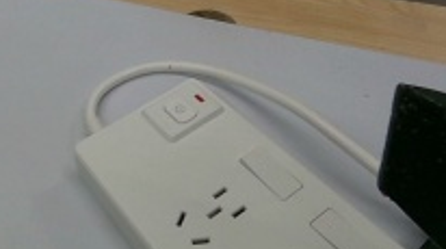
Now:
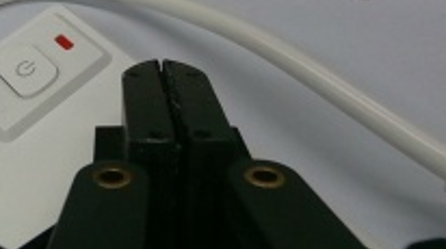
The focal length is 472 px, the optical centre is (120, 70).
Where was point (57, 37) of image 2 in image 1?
[195, 95]
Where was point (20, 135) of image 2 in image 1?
[179, 140]
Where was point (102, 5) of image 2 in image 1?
[210, 81]
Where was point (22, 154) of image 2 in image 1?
[181, 149]
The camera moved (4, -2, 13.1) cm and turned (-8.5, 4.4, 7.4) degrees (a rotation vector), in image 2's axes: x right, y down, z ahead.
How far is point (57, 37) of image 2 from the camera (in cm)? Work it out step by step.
Match in image 1: (195, 95)
Lens distortion: small
With the camera's turn undone = (195, 95) rotated by (8.5, -4.4, -7.4) degrees = (157, 18)
Parallax in x = 157 - 57 = 100 px
Pixels from centre = 157 - 120 = 37 px
Depth = (focal length × move right - pixels from centre × move ahead) / parallax = (472 × 4 - 37 × 13.1) / 100 = (1888 - 484.7) / 100 = 1403.3 / 100 = 14.0 cm
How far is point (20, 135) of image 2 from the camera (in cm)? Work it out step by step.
Match in image 1: (179, 140)
Lens distortion: small
With the camera's turn undone = (179, 140) rotated by (8.5, -4.4, -7.4) degrees = (146, 64)
Parallax in x = 146 - 20 = 126 px
Pixels from centre = 146 - 120 = 26 px
Depth = (focal length × move right - pixels from centre × move ahead) / parallax = (472 × 4 - 26 × 13.1) / 126 = (1888 - 340.6) / 126 = 1547.4 / 126 = 12.3 cm
